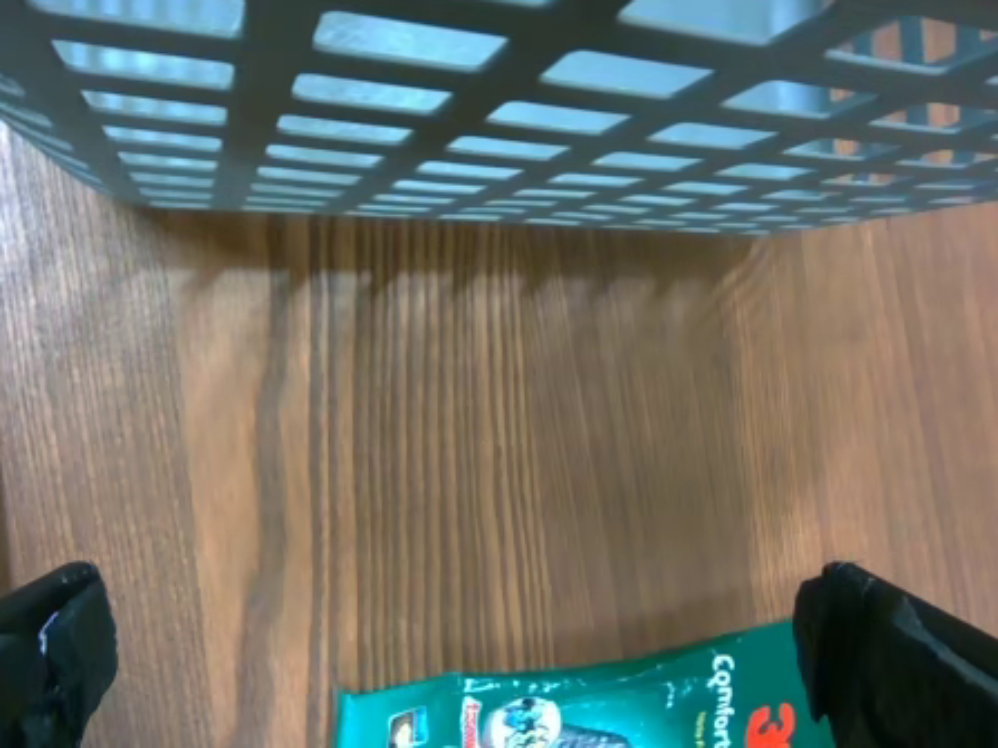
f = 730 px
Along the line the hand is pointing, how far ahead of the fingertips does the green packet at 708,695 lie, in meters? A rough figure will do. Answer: 0.17
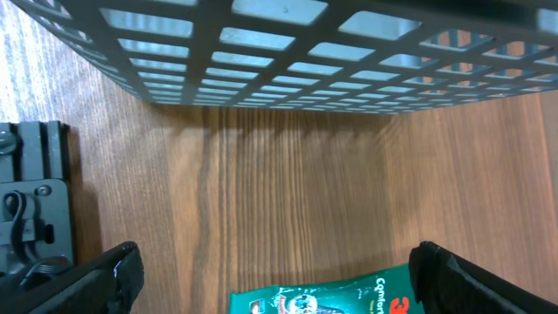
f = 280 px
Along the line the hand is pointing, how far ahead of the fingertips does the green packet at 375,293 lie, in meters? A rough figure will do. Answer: 0.17
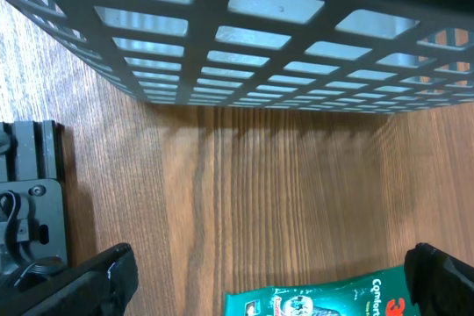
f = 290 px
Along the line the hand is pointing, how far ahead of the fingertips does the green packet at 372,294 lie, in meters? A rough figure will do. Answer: 0.17
